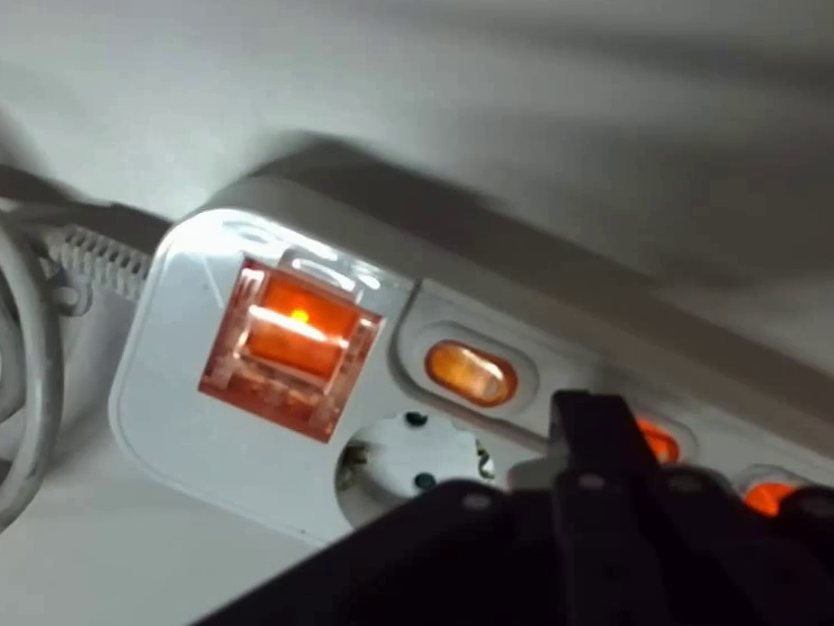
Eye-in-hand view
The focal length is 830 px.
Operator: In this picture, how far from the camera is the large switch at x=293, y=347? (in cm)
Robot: Approx. 18.7cm
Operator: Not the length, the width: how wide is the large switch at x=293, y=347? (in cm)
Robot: Approx. 3.3cm
